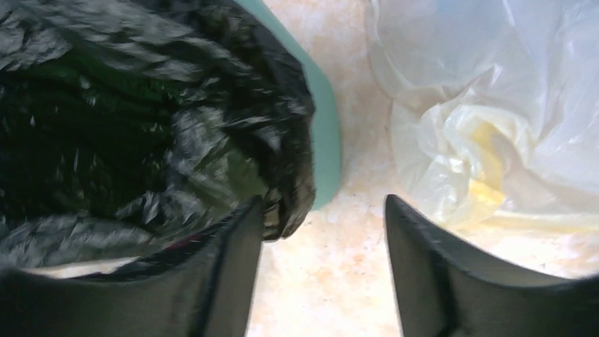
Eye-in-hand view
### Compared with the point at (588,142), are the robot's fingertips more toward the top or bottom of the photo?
Bottom.

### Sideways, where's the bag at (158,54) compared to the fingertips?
Left by 6.2 cm.

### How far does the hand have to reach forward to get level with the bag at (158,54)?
Approximately 3.1 cm.

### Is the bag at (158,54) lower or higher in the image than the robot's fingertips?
Higher.

